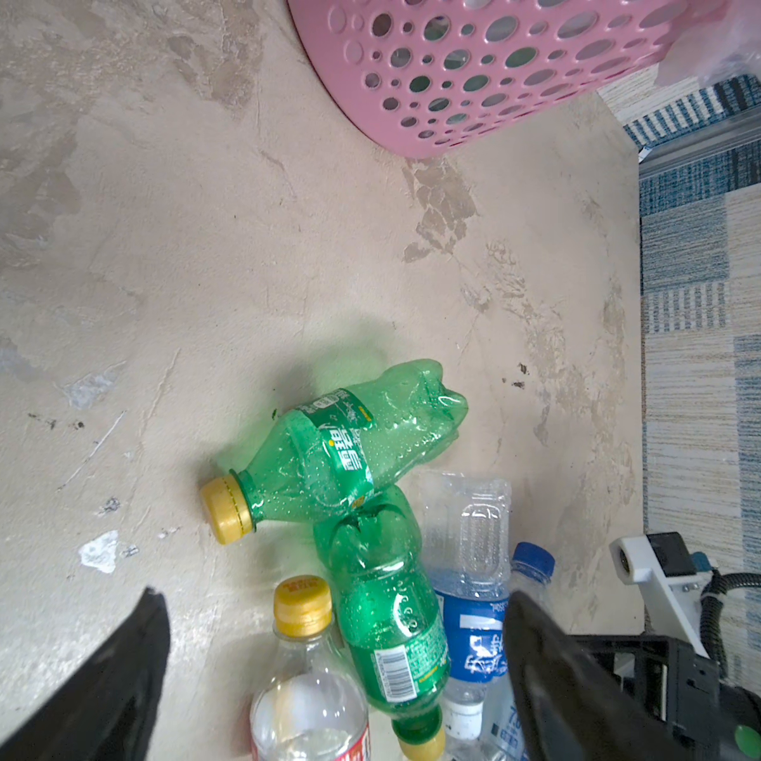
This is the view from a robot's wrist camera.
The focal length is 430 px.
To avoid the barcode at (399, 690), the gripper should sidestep left.
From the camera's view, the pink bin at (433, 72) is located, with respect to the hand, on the right.
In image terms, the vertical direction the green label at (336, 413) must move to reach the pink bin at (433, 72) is up.
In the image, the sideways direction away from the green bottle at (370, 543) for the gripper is left.
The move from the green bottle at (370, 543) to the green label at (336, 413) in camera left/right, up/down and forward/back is 2 cm to the left, 7 cm up and 0 cm back.
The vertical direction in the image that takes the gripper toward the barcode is down.
